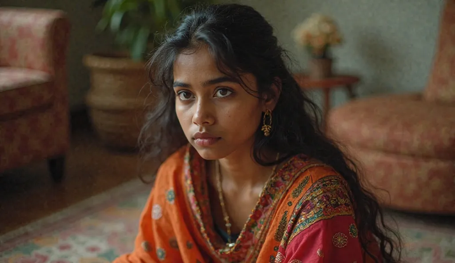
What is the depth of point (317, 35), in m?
3.127
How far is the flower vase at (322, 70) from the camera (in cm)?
312.7
